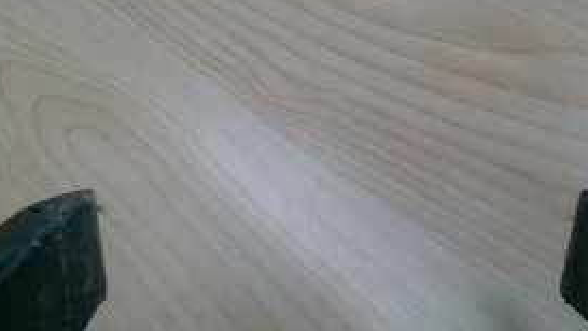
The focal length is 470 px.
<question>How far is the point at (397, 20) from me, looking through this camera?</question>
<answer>0.171 metres, roughly.</answer>
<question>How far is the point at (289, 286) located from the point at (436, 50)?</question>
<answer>0.095 metres or so.</answer>
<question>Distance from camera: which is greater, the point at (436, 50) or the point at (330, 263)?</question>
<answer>The point at (436, 50), I'd say.</answer>
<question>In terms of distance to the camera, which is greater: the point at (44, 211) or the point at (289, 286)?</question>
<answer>The point at (289, 286) sits farther back.</answer>
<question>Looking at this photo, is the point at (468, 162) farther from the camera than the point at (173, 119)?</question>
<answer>no</answer>
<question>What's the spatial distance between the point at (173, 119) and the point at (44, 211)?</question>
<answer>Roughly 0.082 metres.</answer>
